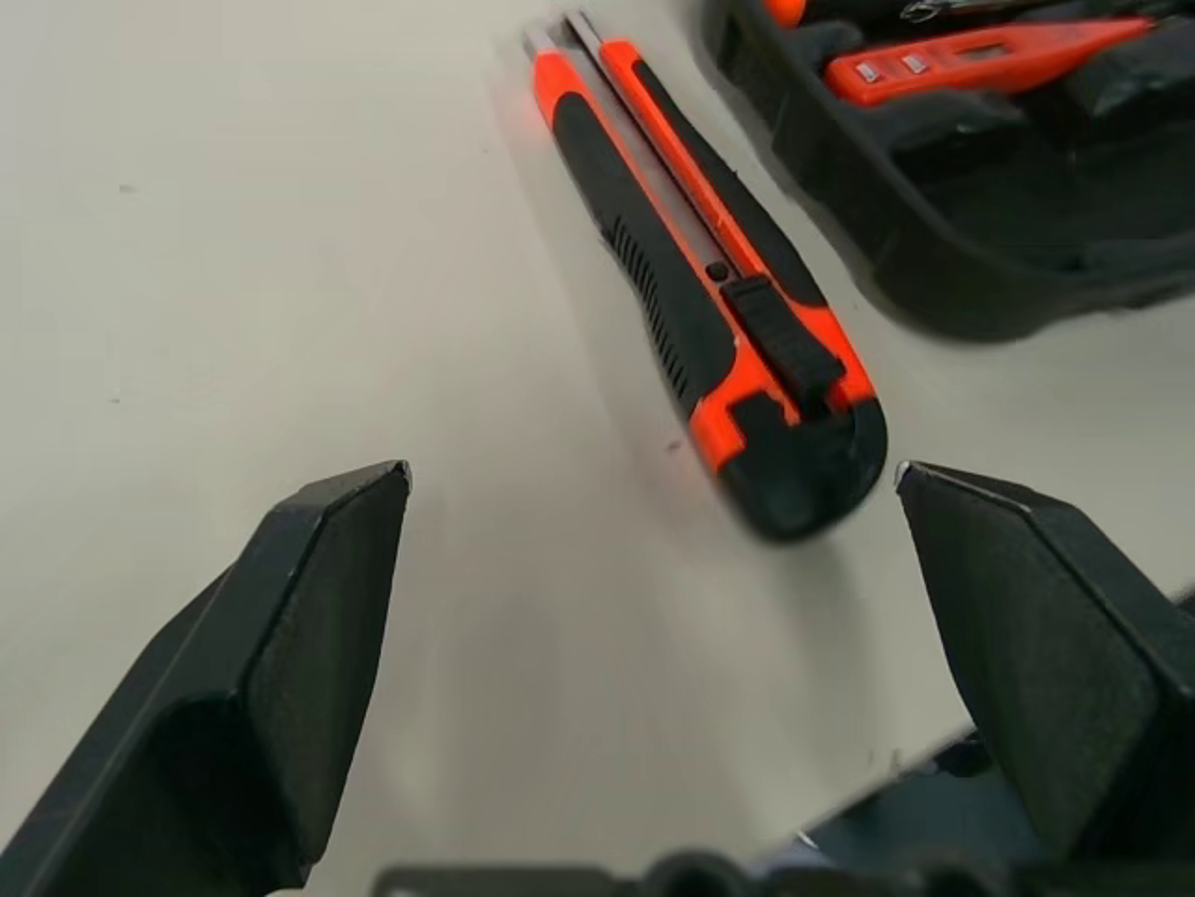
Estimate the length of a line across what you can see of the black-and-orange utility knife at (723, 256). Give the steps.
True span ≈ 3.4 cm
Edge pixels: (641, 297), (778, 229)
Span in the image = √((778 - 641)² + (297 - 229)²) = 153 px
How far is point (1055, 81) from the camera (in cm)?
19.2
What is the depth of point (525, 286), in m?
0.16
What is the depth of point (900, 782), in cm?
13.1
